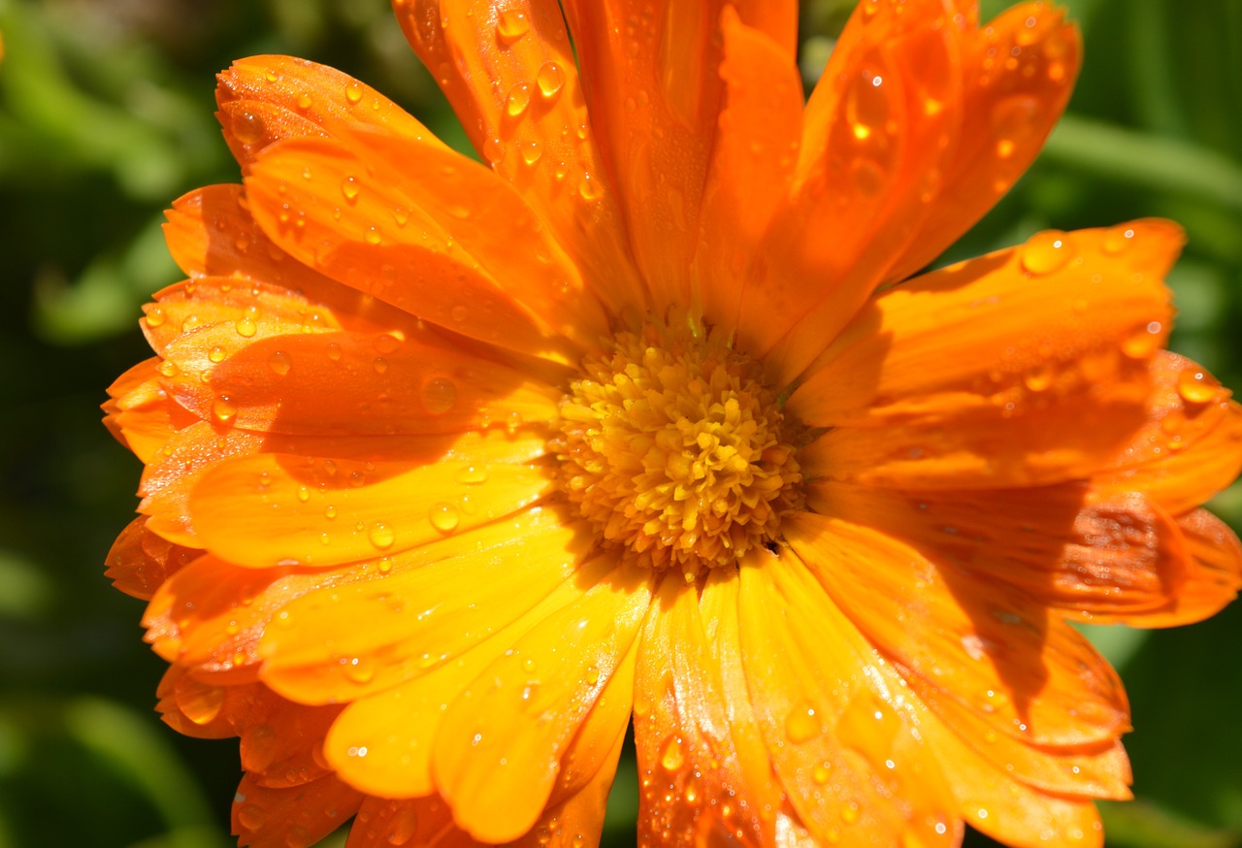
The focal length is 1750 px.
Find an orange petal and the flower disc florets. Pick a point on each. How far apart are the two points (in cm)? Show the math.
Orange petal: pixel (351, 378), depth ≈ 9.9 cm
Flower disc florets: pixel (677, 448), depth ≈ 10.1 cm
Difference across the image ≈ 1.9 cm
Depth difference = 10.1 - 9.9 = 0.2 cm
Straight-line distance = sqrt(difference across the image^2 + depth difference^2) = sqrt(1.9^2 + 0.2^2) = 1.9 cm
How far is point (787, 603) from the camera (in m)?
0.094
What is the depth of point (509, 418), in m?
0.106
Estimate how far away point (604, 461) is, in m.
0.104
